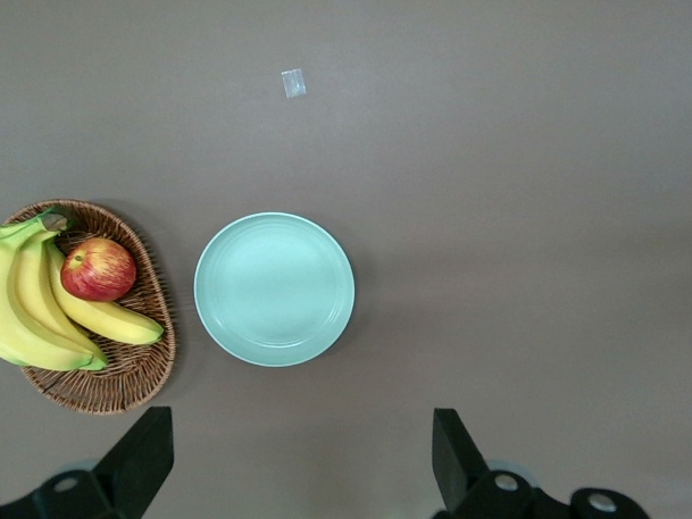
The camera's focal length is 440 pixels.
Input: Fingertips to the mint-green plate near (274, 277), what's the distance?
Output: Approximately 401 mm.
